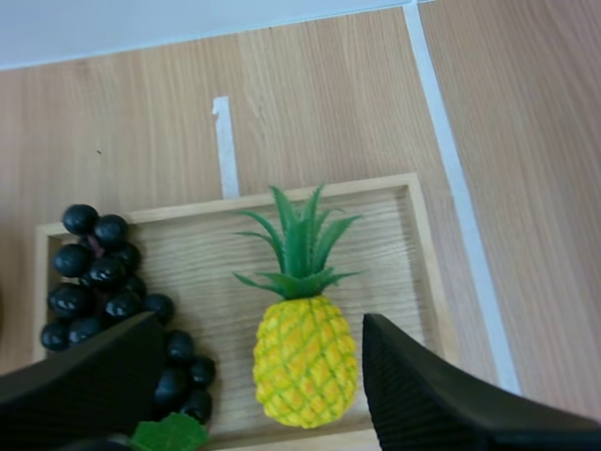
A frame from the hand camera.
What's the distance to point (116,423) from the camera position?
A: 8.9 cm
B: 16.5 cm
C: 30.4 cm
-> A
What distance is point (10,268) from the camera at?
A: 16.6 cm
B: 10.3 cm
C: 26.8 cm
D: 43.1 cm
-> C
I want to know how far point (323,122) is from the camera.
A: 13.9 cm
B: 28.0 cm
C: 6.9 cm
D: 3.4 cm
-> B
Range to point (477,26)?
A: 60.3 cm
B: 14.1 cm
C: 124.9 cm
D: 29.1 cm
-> D
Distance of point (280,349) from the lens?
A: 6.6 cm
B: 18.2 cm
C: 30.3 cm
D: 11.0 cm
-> B
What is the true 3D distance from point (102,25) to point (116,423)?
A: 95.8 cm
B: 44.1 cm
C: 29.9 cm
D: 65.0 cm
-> C
